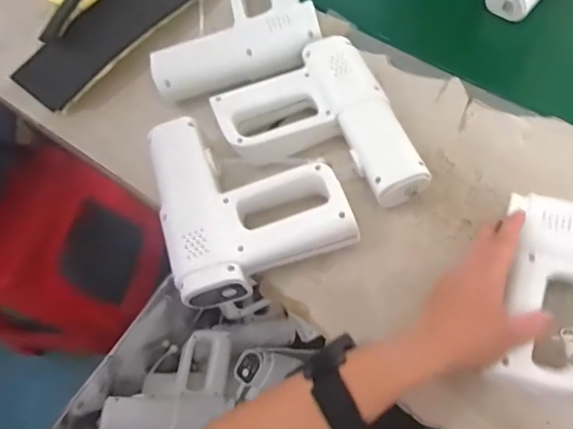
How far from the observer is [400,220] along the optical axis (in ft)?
1.68

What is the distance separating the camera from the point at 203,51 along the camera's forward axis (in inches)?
23.46

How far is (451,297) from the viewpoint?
0.39 meters

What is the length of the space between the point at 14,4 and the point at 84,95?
1.176 feet

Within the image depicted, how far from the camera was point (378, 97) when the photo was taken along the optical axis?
0.52m

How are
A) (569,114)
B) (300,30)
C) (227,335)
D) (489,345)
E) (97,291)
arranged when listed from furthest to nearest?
(97,291) → (227,335) → (569,114) → (300,30) → (489,345)

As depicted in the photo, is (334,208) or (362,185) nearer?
(334,208)

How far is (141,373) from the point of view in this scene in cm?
97.4

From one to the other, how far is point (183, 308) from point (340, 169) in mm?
583

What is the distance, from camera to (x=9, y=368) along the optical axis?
1396 mm

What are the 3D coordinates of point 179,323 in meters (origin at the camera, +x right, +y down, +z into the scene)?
(-0.204, 0.219, 1.026)

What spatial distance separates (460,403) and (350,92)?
0.34 m

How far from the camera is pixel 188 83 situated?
60.3 cm

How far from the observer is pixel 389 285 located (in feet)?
1.59

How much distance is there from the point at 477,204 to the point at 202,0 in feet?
1.56

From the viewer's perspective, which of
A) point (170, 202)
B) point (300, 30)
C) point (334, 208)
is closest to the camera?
point (334, 208)

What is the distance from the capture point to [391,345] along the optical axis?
39.3 centimetres

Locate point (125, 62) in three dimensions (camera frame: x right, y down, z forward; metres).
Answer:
(-0.204, -0.201, 0.672)

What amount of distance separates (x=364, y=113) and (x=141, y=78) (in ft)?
1.11

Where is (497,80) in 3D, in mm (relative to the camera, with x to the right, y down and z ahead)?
(373, -238, 785)

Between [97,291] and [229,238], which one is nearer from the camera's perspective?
[229,238]

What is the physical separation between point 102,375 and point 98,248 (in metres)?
0.26

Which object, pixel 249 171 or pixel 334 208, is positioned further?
pixel 249 171
